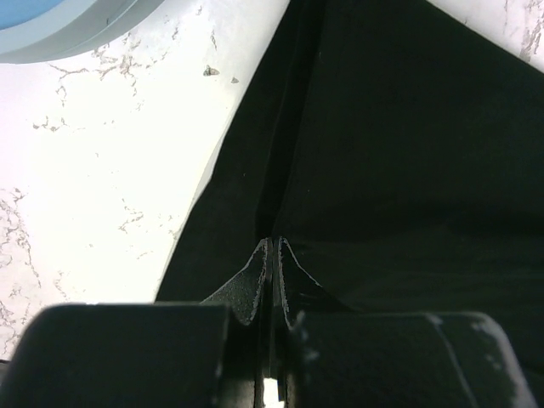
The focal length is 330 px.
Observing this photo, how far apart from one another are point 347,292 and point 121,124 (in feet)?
0.74

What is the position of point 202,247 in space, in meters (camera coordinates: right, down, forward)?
(-0.058, 0.033, 0.259)

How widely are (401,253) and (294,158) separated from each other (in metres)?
0.13

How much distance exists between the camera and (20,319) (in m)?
0.28

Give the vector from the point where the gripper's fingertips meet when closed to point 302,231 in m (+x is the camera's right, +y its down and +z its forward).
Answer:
(0.021, 0.002, 0.110)

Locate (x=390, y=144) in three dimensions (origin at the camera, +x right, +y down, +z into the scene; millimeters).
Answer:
(77, -41, 226)

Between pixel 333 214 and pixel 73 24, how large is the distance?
0.638ft

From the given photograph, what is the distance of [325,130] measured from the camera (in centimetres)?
21.8

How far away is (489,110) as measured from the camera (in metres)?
0.22

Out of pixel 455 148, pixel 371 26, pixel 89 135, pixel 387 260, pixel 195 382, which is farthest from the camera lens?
pixel 387 260

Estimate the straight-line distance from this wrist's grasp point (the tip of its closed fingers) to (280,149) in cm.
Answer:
9.2

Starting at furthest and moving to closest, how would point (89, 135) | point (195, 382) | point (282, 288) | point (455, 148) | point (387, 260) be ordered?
point (387, 260)
point (455, 148)
point (89, 135)
point (282, 288)
point (195, 382)

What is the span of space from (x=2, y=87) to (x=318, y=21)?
18.5cm

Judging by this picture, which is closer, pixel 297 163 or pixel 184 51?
pixel 184 51

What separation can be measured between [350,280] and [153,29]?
0.775ft

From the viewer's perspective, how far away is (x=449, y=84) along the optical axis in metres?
0.21

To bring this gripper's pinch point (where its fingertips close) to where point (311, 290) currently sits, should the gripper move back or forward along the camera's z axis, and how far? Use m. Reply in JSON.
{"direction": "back", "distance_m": 0.059}

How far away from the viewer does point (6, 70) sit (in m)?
0.19

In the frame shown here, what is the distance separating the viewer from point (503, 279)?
30.2cm

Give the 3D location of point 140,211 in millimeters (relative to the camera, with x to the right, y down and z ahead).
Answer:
(-98, 5, 240)

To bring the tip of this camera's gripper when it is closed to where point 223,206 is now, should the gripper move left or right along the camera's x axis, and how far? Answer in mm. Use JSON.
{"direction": "left", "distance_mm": 37}

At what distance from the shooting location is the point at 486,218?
267 millimetres

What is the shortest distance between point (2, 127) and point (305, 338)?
247 millimetres

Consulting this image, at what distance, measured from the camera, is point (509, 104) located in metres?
0.22

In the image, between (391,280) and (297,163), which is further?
(391,280)

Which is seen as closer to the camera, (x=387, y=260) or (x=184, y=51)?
(x=184, y=51)

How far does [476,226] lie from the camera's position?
270mm
